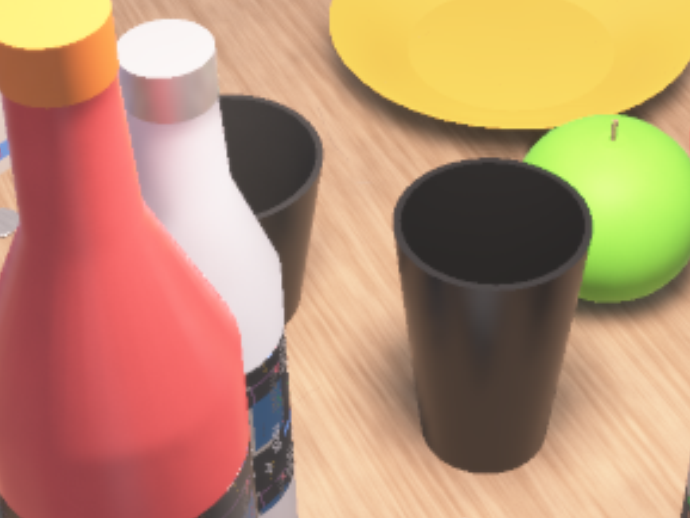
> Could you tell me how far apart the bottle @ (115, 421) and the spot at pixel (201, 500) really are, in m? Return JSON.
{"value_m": 0.044}
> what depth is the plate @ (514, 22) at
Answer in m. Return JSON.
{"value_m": 0.890}
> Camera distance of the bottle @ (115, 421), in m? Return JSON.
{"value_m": 0.434}
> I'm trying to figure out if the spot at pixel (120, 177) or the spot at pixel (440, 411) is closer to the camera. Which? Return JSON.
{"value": "spot at pixel (120, 177)"}
